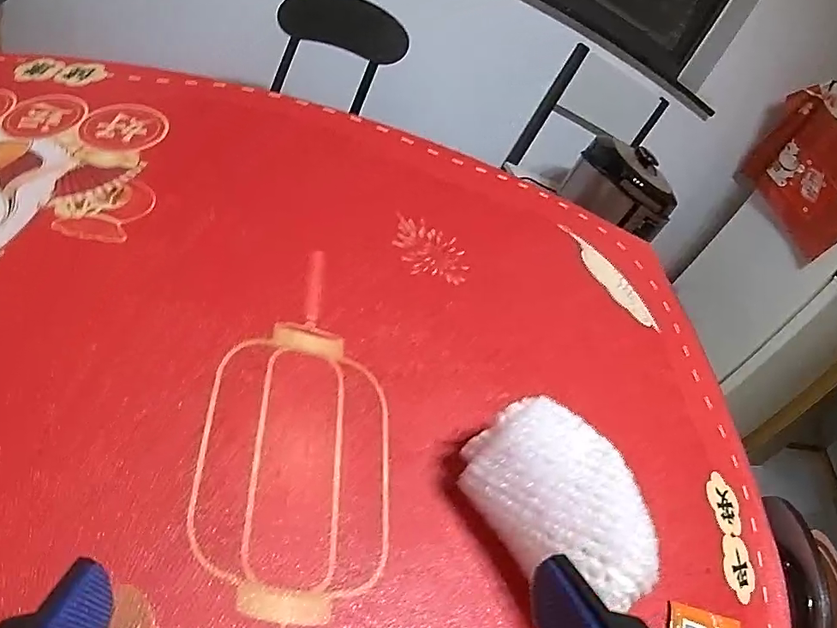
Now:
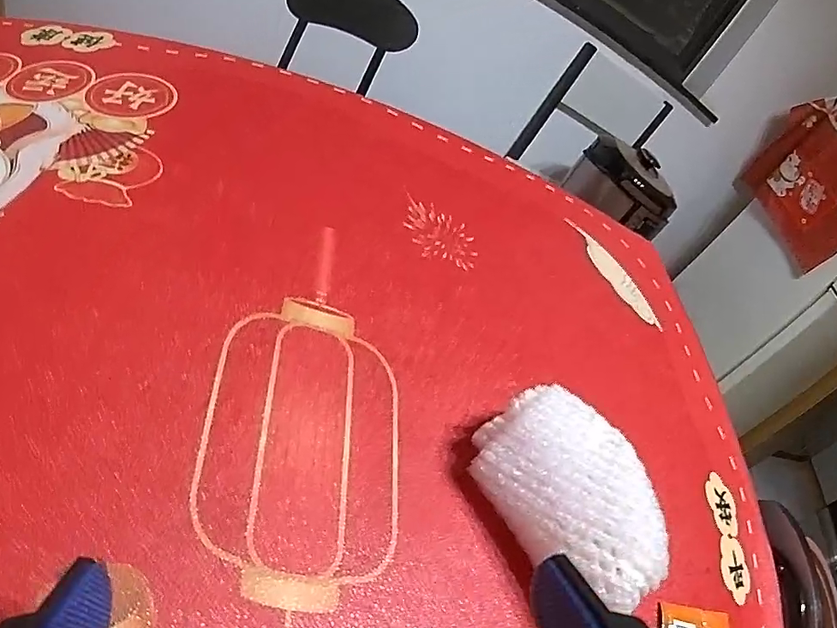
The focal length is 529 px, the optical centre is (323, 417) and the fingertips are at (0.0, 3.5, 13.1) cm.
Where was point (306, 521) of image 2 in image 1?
[298, 538]
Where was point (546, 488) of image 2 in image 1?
[532, 499]
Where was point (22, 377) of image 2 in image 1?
[26, 410]
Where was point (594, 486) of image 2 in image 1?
[581, 495]
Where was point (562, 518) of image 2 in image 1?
[550, 528]
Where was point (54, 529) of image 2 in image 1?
[59, 553]
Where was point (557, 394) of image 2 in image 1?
[543, 406]
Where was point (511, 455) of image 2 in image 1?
[497, 468]
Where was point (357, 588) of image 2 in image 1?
[349, 601]
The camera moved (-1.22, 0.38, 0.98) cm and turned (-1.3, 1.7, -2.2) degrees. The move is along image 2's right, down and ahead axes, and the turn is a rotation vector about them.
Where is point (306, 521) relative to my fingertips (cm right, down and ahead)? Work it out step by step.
Match in image 1: (298, 538)
Lens distortion: small
Without the rotation = (298, 538) rotated by (1.3, -1.7, 2.2) degrees = (278, 524)
Disparity in x = 278 − 306 = -28 px
Pixels from centre = 278 − 323 = -45 px
Depth = (focal length × move right − pixels from centre × move ahead) / disparity = (529 × (-1.22) − (-45) × 0.98) / (-28) = (-645.38 − (-44.1)) / (-28) = -601.28 / (-28) = 21.5 cm
Right of the camera = (x − centre x) × depth / focal length = (306 − 323) × 21.5 / 529 = -0.7 cm
Down from the camera = (y − centre y) × depth / focal length = (521 − 417) × 21.5 / 529 = 4.2 cm
From the fingertips = (right, down, depth) − fingertips = (-0.7, 4.2, 21.5) − (0.0, 3.5, 13.1) = (-0.7, 0.7, 8.4) cm
Between the fingers? no
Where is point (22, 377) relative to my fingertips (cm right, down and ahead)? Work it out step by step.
Match in image 1: (26, 410)
Lens distortion: too large to triangulate
Depth ≈ 19.8 cm
Right of the camera ≈ -12.8 cm
Down from the camera ≈ -1.7 cm
From the fingertips = (right, down, depth) − fingertips = (-12.8, -1.7, 19.8) − (0.0, 3.5, 13.1) = (-12.8, -5.2, 6.7) cm
Between the fingers? no
